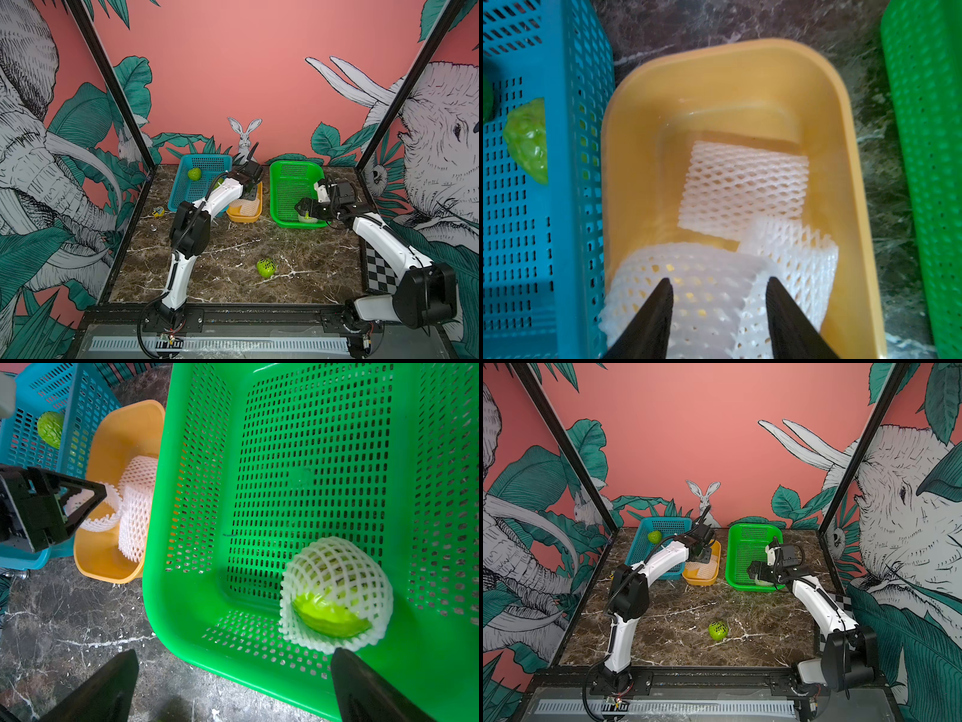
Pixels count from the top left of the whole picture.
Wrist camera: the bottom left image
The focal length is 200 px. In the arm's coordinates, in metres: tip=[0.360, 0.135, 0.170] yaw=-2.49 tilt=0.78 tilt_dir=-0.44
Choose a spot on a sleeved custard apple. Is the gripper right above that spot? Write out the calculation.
Sleeved custard apple: at (335, 580)
Going straight down, the gripper lands at: (279, 628)
Offset right in the image ≈ 0.049 m
Offset up in the image ≈ 0.038 m
Image right, in the arm's axes = (cos(yaw), sin(yaw)) = (cos(-2.49), sin(-2.49)) = (-0.795, -0.606)
Image up, in the arm's axes = (-sin(yaw), cos(yaw)) = (0.606, -0.795)
Move = offset right * image right + offset up * image up = 0.049 * (-0.795, -0.606) + 0.038 * (0.606, -0.795) = (-0.016, -0.060) m
Goal = tip + move = (0.360, 0.135) + (-0.016, -0.060) = (0.344, 0.075) m
Length of the move = sqrt((-0.016)^2 + (-0.060)^2) = 0.062 m
Lined up (within 0.02 m)? 0.062 >= 0.02, so no
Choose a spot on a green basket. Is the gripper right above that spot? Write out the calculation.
Green basket: at (319, 455)
Going straight down, the gripper lands at: (279, 628)
Offset right in the image ≈ 0.049 m
Offset up in the image ≈ 0.176 m
Image right, in the arm's axes = (cos(yaw), sin(yaw)) = (cos(-2.49), sin(-2.49)) = (-0.795, -0.606)
Image up, in the arm's axes = (-sin(yaw), cos(yaw)) = (0.606, -0.795)
Move = offset right * image right + offset up * image up = 0.049 * (-0.795, -0.606) + 0.176 * (0.606, -0.795) = (0.068, -0.170) m
Goal = tip + move = (0.360, 0.135) + (0.068, -0.170) = (0.428, -0.035) m
Length of the move = sqrt(0.068^2 + (-0.170)^2) = 0.183 m
Lined up (within 0.02 m)? 0.183 >= 0.02, so no
